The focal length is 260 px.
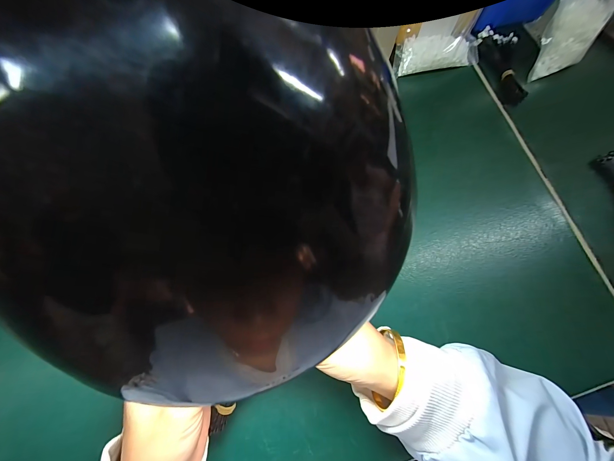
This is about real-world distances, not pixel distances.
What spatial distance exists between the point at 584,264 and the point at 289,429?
37.6cm

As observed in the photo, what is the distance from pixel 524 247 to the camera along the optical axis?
0.983 ft

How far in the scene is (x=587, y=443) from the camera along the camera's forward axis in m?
0.193

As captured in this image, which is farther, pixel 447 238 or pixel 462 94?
pixel 462 94

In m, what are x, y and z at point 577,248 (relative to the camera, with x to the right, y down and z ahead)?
(0.318, 0.022, 0.306)

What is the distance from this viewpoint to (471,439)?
0.176 m

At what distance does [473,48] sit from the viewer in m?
0.378

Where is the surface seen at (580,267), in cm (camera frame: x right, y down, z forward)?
(32.4, 4.4, 30.9)

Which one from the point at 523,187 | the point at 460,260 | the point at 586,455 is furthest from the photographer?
the point at 523,187

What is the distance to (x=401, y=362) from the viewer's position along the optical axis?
0.179 m

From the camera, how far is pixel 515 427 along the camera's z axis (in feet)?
0.594

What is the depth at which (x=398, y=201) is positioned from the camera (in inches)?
12.61

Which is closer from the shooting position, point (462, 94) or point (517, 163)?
point (517, 163)

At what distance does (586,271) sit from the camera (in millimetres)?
305

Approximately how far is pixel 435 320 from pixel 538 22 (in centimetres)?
48.8

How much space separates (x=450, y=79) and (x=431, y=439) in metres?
0.429

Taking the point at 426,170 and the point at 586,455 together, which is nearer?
the point at 586,455

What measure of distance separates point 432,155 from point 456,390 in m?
0.264

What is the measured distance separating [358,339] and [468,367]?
0.088m

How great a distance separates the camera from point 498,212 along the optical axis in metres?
0.311

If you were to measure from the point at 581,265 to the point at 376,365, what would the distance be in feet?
1.018

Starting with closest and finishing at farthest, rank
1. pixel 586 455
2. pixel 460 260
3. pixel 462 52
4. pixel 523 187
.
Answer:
pixel 586 455
pixel 460 260
pixel 523 187
pixel 462 52

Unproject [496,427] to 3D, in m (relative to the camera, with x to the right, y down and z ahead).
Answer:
(0.124, 0.129, 0.171)
